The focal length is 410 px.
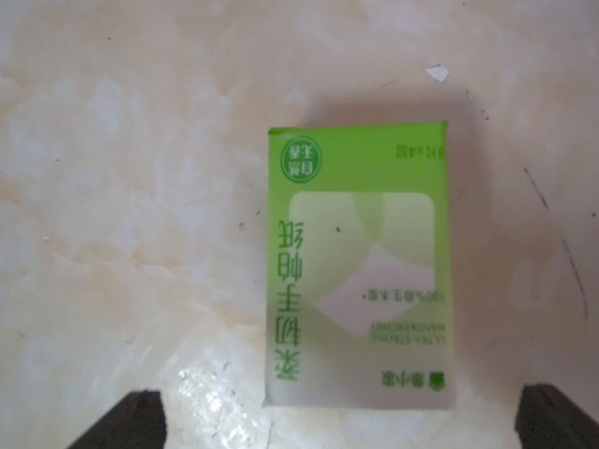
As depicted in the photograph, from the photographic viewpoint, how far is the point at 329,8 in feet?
0.467

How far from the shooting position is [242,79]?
15.0 centimetres

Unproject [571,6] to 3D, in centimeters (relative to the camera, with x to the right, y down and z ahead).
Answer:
(9.0, -6.8, 12.4)

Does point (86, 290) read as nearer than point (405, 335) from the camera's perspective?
No

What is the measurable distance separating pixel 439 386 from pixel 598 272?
6.5cm

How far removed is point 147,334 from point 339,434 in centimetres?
7.5

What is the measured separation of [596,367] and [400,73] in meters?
0.108

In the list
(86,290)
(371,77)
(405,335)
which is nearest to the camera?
(405,335)

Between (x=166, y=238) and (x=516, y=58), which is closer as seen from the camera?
(x=516, y=58)

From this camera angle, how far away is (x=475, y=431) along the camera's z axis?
0.428 feet

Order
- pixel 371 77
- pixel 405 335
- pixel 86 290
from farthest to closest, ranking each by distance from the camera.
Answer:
pixel 86 290 → pixel 371 77 → pixel 405 335

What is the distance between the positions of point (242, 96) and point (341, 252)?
0.232 ft

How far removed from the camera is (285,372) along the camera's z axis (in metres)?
0.116

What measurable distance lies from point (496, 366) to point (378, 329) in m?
0.048

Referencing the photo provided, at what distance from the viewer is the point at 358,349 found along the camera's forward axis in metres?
0.112

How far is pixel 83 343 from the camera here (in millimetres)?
162

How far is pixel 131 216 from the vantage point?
6.23 inches

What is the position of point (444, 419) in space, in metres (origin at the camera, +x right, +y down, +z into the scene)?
(0.047, 0.058, 0.133)

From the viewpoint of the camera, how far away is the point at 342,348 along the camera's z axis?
0.112m

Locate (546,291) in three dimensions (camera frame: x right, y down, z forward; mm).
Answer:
(79, 20, 127)

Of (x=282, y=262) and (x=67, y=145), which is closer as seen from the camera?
(x=282, y=262)

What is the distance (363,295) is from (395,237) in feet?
0.056

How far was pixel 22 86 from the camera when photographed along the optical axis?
170 mm
